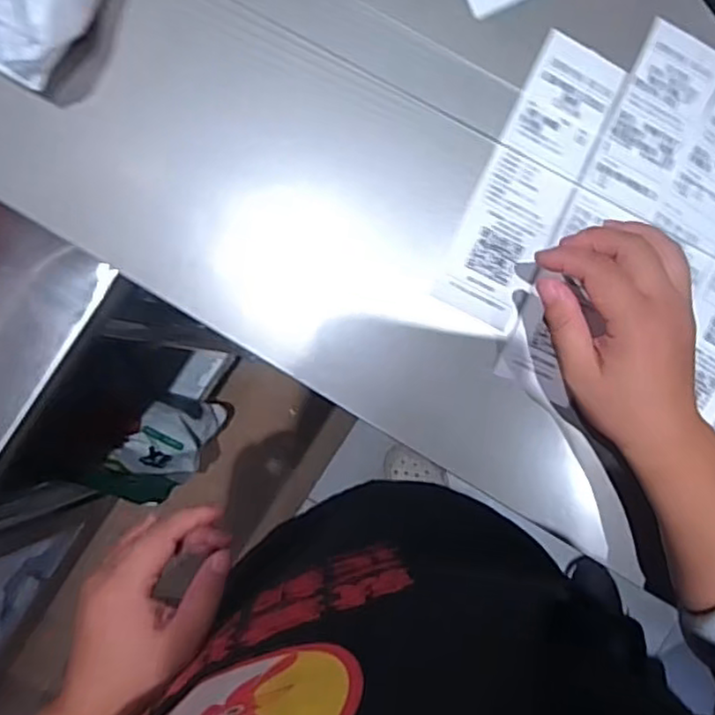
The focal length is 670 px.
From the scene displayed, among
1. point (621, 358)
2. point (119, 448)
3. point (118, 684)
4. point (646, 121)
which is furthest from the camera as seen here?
point (119, 448)

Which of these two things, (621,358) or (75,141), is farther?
(75,141)

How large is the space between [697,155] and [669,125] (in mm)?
27

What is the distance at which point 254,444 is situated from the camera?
4.145 feet

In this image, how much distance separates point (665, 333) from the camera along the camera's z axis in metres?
0.311

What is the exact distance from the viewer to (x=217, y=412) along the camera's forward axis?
3.714 ft

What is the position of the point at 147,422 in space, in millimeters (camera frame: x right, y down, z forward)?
(-267, 98, 1003)

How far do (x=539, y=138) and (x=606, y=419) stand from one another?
197 millimetres

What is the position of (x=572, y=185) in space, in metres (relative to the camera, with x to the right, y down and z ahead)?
(0.143, -0.111, 0.424)

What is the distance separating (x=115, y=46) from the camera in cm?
45.5

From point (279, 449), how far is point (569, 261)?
973mm

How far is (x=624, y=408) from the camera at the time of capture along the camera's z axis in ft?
1.067

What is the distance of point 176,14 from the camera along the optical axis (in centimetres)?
45.1

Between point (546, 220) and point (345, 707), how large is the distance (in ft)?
1.017

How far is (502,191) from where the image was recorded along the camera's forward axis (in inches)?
16.82

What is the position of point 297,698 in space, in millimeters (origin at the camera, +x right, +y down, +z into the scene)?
(-21, 135, 262)

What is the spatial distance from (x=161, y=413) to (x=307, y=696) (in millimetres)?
811

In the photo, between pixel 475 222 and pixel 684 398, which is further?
pixel 475 222

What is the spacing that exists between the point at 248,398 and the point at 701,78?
99.3 centimetres

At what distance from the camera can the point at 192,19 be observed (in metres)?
0.452

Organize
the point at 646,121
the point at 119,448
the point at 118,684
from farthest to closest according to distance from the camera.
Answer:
the point at 119,448, the point at 646,121, the point at 118,684

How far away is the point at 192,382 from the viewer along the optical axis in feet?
3.595
